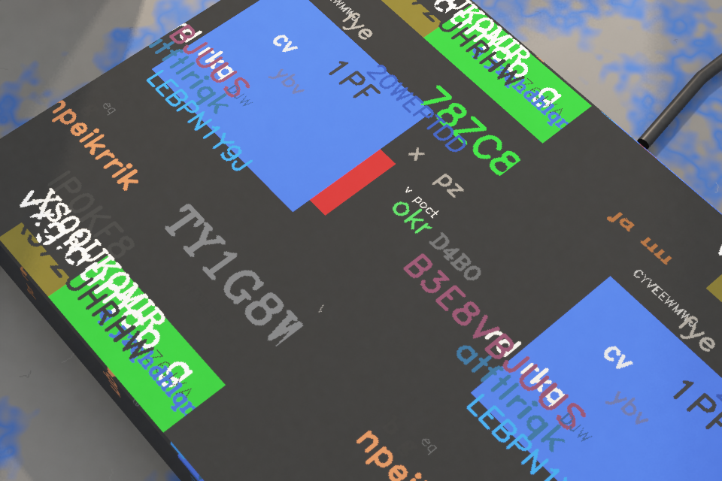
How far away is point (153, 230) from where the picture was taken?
36.9 centimetres

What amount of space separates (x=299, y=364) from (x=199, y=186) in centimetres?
6.4

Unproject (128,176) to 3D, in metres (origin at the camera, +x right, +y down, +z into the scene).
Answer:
(-0.069, -0.019, 0.378)

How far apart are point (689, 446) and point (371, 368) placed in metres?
0.087

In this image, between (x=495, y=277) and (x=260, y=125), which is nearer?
(x=495, y=277)

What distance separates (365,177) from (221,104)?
0.167ft

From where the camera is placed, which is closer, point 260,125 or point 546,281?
point 546,281

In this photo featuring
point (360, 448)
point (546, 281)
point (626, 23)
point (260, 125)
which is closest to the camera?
point (360, 448)

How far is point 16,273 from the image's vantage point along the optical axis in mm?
372

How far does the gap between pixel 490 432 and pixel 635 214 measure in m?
0.082

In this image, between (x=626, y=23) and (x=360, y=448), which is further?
(x=626, y=23)

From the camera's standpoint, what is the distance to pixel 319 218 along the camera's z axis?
37.2 centimetres

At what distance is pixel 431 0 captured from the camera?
1.359 feet

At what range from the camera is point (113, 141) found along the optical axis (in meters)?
0.384

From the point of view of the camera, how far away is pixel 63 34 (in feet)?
1.438

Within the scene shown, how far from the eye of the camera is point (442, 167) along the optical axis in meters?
0.382

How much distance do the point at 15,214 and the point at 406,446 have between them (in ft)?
0.432

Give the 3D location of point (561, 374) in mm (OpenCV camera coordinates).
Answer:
(55, 37, 349)

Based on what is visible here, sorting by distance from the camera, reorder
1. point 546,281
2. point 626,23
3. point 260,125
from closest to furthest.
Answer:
point 546,281 < point 260,125 < point 626,23

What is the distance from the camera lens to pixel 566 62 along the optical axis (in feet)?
1.436

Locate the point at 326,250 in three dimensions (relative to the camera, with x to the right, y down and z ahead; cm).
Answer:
(-1.0, 0.3, 36.7)

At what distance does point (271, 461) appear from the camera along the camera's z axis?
13.17 inches

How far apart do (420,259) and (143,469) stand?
0.098m
